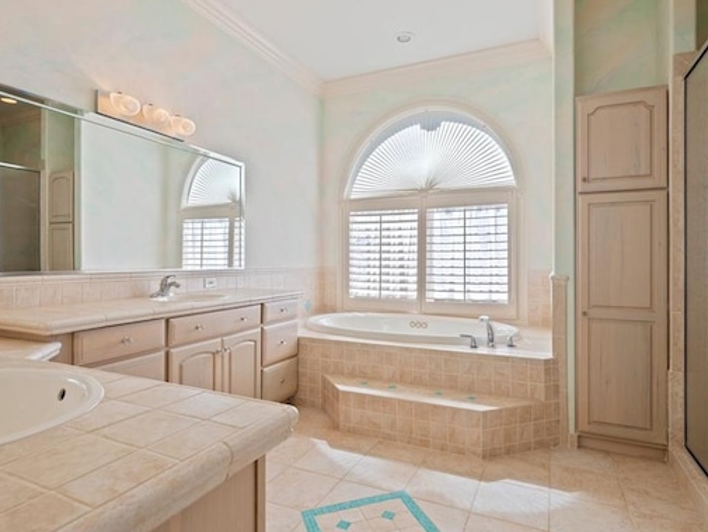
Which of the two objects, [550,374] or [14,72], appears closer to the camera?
[14,72]

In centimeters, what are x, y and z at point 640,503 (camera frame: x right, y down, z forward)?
(136, 113, 206)

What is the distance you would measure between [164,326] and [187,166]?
51.4 inches

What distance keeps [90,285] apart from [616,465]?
3084 mm

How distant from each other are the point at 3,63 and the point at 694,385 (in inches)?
146

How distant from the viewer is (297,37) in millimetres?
3525

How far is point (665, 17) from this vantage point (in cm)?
254

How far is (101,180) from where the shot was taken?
2428 millimetres

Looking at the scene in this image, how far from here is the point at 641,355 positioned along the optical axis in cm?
251

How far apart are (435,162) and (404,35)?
1167 millimetres

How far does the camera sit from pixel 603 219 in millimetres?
2586

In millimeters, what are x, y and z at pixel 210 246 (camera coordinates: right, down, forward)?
(-1057, -148, 3187)

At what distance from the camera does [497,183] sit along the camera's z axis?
153 inches

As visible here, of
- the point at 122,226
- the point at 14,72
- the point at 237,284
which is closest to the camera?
the point at 14,72

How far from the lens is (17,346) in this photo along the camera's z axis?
157cm

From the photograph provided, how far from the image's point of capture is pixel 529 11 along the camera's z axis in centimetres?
318

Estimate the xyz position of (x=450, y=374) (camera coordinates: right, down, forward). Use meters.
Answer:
(0.65, 0.72, 2.91)

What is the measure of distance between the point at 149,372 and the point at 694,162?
9.54 feet

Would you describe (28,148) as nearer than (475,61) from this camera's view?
Yes

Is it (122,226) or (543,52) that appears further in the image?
(543,52)

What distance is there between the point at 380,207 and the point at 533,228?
1.47 meters

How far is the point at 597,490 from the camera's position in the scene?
2.17 m

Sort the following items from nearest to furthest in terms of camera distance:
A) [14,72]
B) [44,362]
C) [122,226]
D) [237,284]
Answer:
[44,362], [14,72], [122,226], [237,284]
